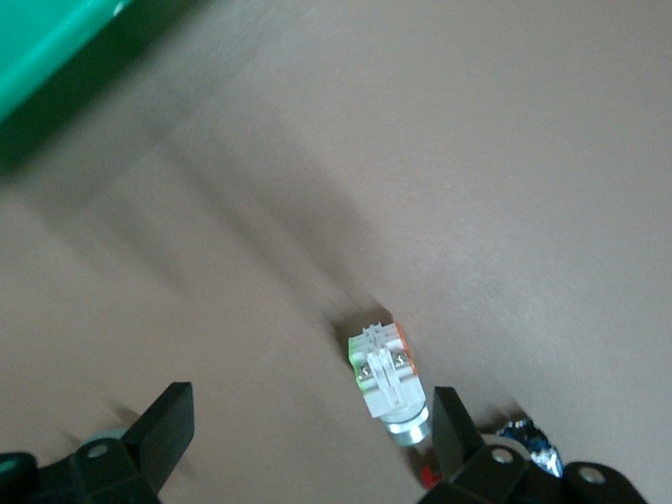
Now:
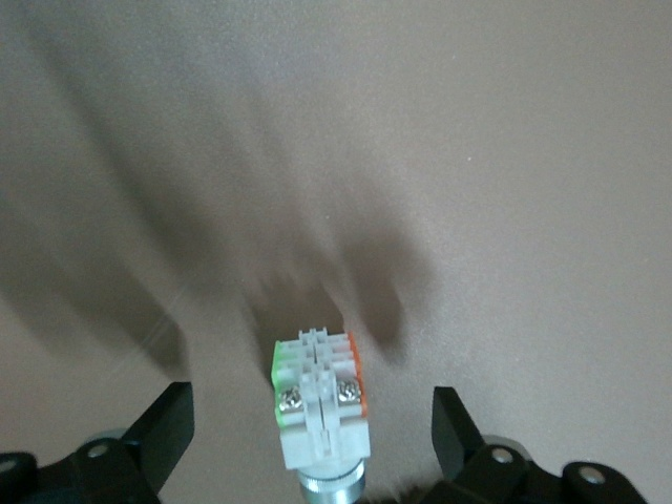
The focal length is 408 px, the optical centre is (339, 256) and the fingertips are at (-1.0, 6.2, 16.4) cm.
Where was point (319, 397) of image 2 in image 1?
[382, 366]
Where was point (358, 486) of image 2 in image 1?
[427, 424]
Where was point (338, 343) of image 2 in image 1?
[389, 330]
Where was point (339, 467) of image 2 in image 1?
[409, 412]
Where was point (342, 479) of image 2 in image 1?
[413, 420]
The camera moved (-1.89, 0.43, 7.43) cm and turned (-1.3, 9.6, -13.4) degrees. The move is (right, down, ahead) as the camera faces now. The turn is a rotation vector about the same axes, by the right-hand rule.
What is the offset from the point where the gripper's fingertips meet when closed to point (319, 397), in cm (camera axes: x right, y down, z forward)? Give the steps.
In image 1: (382, 366)
Lens distortion: small
With the camera's turn undone = (382, 366) rotated by (1.3, -9.6, 13.4) degrees = (289, 355)
Parallax in y = 355 − 397 = -42 px
Pixels from centre = 355 − 256 = 99 px
Depth = (focal length × move down − pixels from centre × move ahead) / parallax = (408 × 0.43 − 99 × 7.43) / (-42) = (175.44 − 735.57) / (-42) = -560.13 / (-42) = 13.3 cm
Right of the camera = (x − centre x) × depth / focal length = (319 − 339) × 13.3 / 408 = -0.7 cm
Down from the camera = (y − centre y) × depth / focal length = (397 − 256) × 13.3 / 408 = 4.6 cm
From the fingertips = (right, down, depth) − fingertips = (-0.7, 4.6, 13.3) − (-1.0, 6.2, 16.4) = (0.3, -1.6, -3.1) cm
Between the fingers? no
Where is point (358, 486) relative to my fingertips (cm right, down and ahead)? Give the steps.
In image 1: (427, 424)
Lens distortion: small
With the camera's turn undone = (427, 424) rotated by (1.3, -9.6, 13.4) degrees = (318, 419)
Parallax in y = 419 − 486 = -67 px
Pixels from centre = 419 − 256 = 163 px
Depth = (focal length × move down − pixels from centre × move ahead) / parallax = (408 × 0.43 − 163 × 7.43) / (-67) = (175.44 − 1211.09) / (-67) = -1035.65 / (-67) = 15.5 cm
Right of the camera = (x − centre x) × depth / focal length = (358 − 339) × 15.5 / 408 = 0.7 cm
Down from the camera = (y − centre y) × depth / focal length = (486 − 256) × 15.5 / 408 = 8.7 cm
From the fingertips = (right, down, depth) − fingertips = (0.7, 8.7, 15.5) − (-1.0, 6.2, 16.4) = (1.7, 2.5, -0.9) cm
Between the fingers? no
